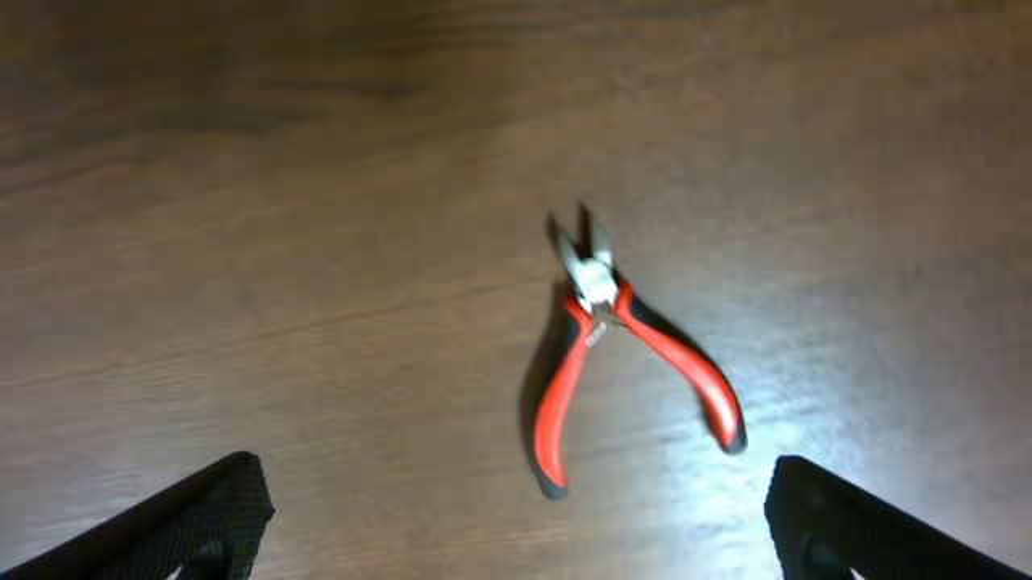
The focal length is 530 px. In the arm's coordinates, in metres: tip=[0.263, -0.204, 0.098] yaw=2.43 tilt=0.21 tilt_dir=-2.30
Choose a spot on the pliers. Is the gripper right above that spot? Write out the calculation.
Pliers: pixel (603, 303)
Spot straight below the gripper: (511, 317)
Offset right in the image ≈ 0.033 m
Offset up in the image ≈ 0.007 m
Image right, in the arm's axes = (cos(yaw), sin(yaw)) = (cos(2.43), sin(2.43)) = (-0.757, 0.653)
Image up, in the arm's axes = (-sin(yaw), cos(yaw)) = (-0.653, -0.757)
Move = offset right × image right + offset up × image up = 0.033 × (-0.757, 0.653) + 0.007 × (-0.653, -0.757) = (-0.030, 0.016) m
Goal = tip + move = (0.263, -0.204) + (-0.030, 0.016) = (0.233, -0.188) m
Distance to move = √((-0.030)² + 0.016²) = 0.034 m
Lined up (within 0.02 m)? 0.034 ≥ 0.02, so no
